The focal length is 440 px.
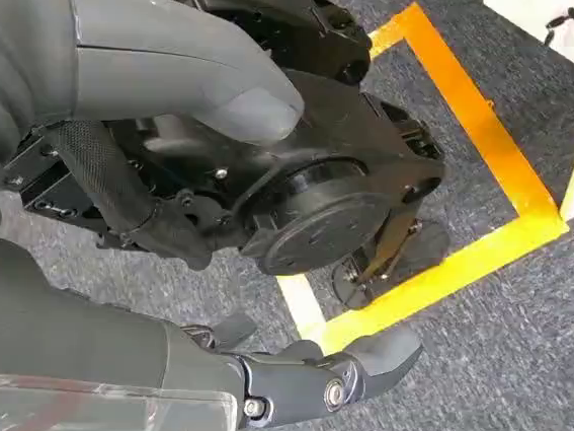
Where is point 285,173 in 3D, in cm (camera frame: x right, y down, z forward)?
(0.0, -3.0, 32.2)

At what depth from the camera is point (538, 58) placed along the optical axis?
835 millimetres

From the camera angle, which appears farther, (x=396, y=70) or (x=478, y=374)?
(x=396, y=70)

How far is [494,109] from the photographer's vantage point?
2.776 ft

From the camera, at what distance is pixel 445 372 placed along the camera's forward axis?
0.764 meters

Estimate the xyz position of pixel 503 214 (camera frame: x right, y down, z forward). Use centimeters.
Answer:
(39.9, -0.2, 79.1)

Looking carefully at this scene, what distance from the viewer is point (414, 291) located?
2.697 feet

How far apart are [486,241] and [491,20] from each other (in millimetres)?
464

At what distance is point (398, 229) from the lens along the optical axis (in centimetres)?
58.7

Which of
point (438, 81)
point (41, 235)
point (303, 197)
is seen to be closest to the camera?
point (303, 197)

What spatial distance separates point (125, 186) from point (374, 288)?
2.284ft

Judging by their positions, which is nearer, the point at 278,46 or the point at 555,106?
the point at 278,46

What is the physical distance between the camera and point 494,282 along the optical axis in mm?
768

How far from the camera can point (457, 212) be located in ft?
2.714

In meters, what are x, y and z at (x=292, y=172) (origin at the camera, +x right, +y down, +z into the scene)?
(0.004, -0.031, 0.324)

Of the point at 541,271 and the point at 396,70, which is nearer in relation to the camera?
the point at 541,271

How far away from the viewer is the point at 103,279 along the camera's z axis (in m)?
1.177

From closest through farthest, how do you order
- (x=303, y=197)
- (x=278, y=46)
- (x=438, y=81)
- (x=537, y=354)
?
(x=303, y=197) < (x=278, y=46) < (x=537, y=354) < (x=438, y=81)

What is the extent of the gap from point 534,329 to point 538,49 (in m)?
0.534

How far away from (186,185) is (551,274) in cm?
70.1

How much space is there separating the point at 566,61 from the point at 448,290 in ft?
1.594

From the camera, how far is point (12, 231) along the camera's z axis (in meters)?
1.392

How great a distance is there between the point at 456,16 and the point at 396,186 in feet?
2.230
